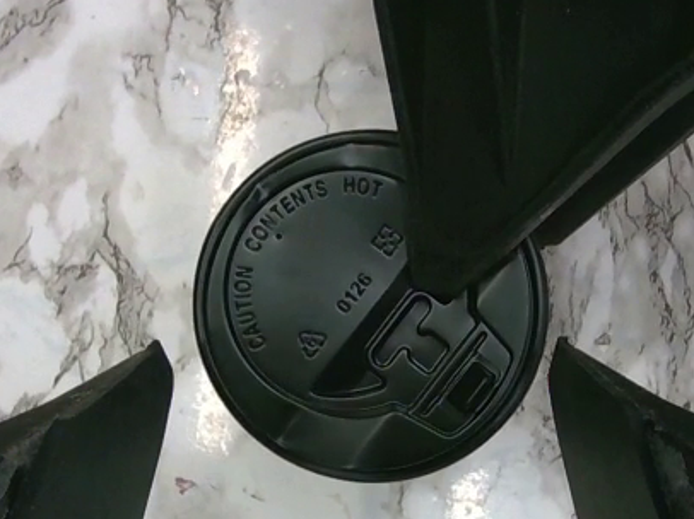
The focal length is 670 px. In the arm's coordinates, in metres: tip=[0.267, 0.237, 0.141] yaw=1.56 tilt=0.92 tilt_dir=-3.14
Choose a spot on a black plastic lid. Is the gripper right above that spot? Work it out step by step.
Black plastic lid: pixel (370, 379)
Going straight down, the gripper lands at: (362, 362)
Gap right in the picture ≈ 0.002 m
Gap up in the picture ≈ -0.004 m
Picture right, in the arm's axes = (cos(yaw), sin(yaw)) = (cos(1.56), sin(1.56)) = (0.011, 1.000)
Picture up, in the arm's axes = (-sin(yaw), cos(yaw)) = (-1.000, 0.011)
Move = gap right × picture right + gap up × picture up = 0.002 × (0.011, 1.000) + (-0.004) × (-1.000, 0.011) = (0.004, 0.002) m
New position = tip + move = (0.267, 0.237) + (0.004, 0.002) = (0.271, 0.239) m
Length of the move = √(0.004² + 0.002²) = 0.004 m
Lined up (within 0.02 m)? 0.004 < 0.02, so yes
